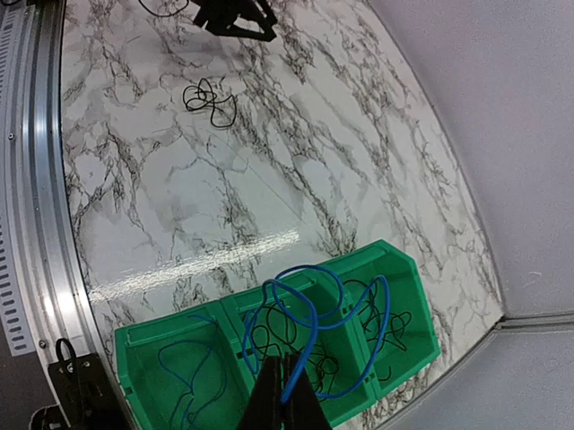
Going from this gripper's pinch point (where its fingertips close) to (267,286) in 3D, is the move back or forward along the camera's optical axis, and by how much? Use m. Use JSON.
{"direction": "forward", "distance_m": 0.249}

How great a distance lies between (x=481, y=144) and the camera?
0.55 m

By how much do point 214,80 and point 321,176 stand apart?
0.22m

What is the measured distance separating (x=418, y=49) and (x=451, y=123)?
7.68 inches

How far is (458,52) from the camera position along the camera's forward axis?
52.9 centimetres

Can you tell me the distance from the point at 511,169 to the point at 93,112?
741 mm

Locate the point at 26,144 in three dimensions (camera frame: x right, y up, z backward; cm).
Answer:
(-33.9, 9.1, -31.1)

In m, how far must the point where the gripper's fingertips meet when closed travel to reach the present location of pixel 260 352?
0.28

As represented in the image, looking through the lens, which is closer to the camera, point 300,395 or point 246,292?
point 300,395

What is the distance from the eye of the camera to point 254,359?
273mm

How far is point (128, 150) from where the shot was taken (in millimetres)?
361

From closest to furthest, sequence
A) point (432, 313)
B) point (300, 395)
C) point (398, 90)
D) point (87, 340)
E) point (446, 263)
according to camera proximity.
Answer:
point (300, 395)
point (87, 340)
point (432, 313)
point (446, 263)
point (398, 90)

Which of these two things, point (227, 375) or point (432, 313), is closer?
point (227, 375)

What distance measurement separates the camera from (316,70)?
0.51 metres

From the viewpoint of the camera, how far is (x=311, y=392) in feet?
0.23

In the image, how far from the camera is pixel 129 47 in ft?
1.31

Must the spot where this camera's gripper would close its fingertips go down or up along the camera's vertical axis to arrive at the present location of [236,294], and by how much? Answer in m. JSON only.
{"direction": "down", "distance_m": 0.038}

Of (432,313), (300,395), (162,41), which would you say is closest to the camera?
(300,395)

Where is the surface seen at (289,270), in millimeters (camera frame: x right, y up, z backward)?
(12, -70, -366)

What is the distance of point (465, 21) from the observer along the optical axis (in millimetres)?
486

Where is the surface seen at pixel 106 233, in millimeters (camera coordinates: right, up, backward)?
(-205, -25, -326)

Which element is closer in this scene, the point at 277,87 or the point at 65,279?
the point at 65,279

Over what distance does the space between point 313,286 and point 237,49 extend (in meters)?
0.39

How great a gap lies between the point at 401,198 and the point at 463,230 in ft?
0.57

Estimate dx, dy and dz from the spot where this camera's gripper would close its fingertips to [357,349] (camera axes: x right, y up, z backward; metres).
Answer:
(0.084, -0.099, -0.217)

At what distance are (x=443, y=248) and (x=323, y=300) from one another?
300 mm

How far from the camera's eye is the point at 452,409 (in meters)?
0.39
